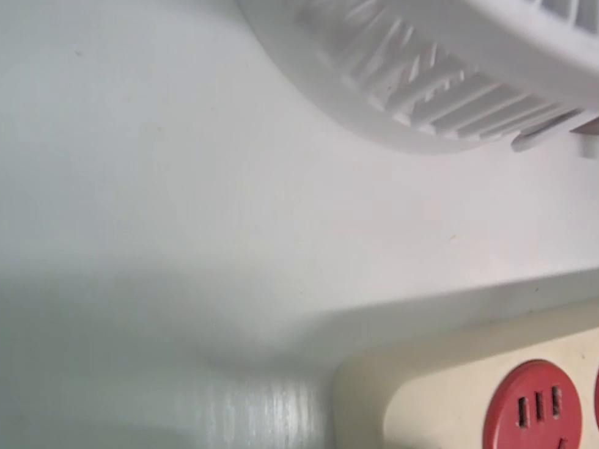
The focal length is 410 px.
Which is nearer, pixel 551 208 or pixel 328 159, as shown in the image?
pixel 328 159

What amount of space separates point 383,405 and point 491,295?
0.225 ft

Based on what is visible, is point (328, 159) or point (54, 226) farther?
point (328, 159)

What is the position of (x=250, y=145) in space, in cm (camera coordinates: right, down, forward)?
(-1.2, -1.9, 11.5)

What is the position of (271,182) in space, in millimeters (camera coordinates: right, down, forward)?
(-7, -10, 116)

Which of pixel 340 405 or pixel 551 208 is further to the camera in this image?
pixel 551 208

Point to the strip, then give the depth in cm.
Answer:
(434, 388), 9.2 cm

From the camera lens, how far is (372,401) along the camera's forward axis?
0.314ft

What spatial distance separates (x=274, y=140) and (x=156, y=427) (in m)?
0.076

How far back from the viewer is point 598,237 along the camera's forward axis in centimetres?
15.5

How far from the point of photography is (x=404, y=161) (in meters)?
0.129

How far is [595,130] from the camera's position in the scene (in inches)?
5.98

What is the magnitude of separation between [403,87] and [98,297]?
0.085 metres

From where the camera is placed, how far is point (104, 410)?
0.328 ft

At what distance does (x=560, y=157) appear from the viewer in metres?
0.150

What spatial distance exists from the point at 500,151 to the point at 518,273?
4.2cm

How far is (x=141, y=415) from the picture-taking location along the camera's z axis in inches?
4.02

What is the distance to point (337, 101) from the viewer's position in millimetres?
114
